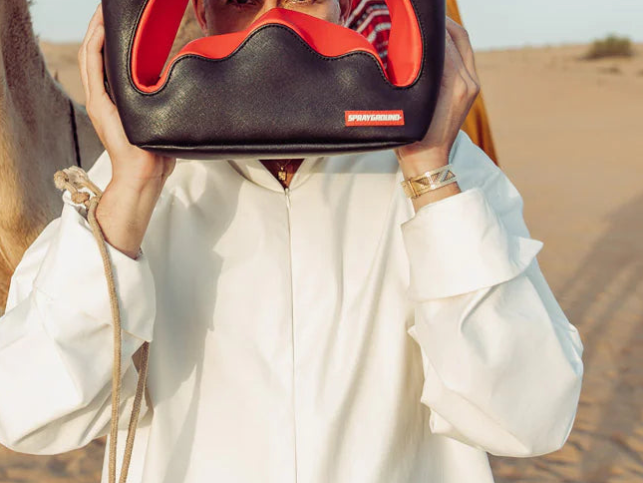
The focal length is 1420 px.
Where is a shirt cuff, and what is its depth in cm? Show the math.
Pixel: (462, 246)
Edge pixels: (405, 250), (541, 241)
Span in the image = √((541 - 405)² + (250 - 241)²) = 136 px
Actual span ≈ 12.4 cm
Distance from the camera = focal length × actual span / span in the image = 1420 × 12.4 / 136 = 129.5 cm
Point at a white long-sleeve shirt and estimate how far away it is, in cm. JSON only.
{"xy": [296, 472], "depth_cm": 135.6}
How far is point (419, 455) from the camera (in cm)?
143.5
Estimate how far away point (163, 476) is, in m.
1.44
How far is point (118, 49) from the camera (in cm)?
129.1
